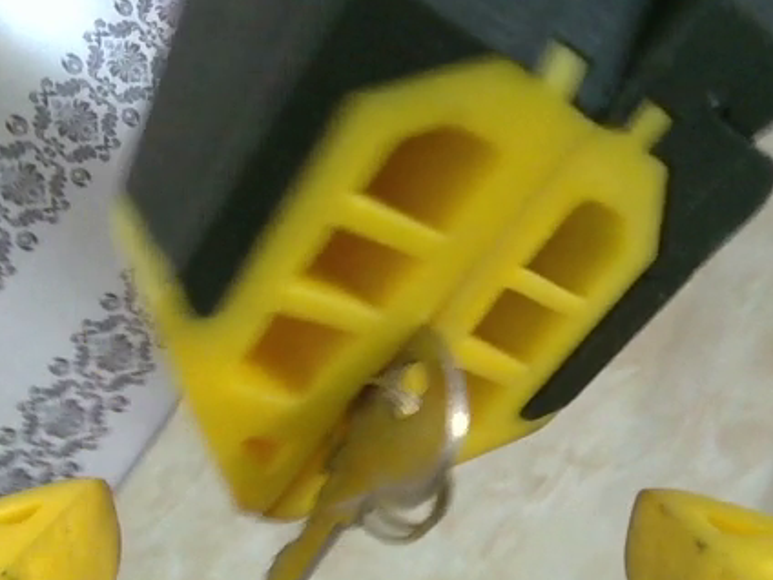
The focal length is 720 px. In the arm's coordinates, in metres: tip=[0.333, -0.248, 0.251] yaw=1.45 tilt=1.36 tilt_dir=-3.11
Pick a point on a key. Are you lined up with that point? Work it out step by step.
Key: at (392, 458)
Spot straight below the gripper: (373, 521)
Offset right in the image ≈ 0.014 m
Offset up in the image ≈ -0.005 m (as if seen from straight overhead; perspective puts the point's pixel above the landing spot)
Image right, in the arm's axes = (cos(yaw), sin(yaw)) = (cos(1.45), sin(1.45)) = (0.121, 0.993)
Image up, in the arm's axes = (-sin(yaw), cos(yaw)) = (-0.993, 0.121)
Move = offset right × image right + offset up × image up = 0.014 × (0.121, 0.993) + (-0.005) × (-0.993, 0.121) = (0.007, 0.013) m
Target = tip + move = (0.333, -0.248) + (0.007, 0.013) = (0.340, -0.235) m
Distance to move = √(0.007² + 0.013²) = 0.015 m
Lined up (within 0.02 m)? 0.015 < 0.02, so yes
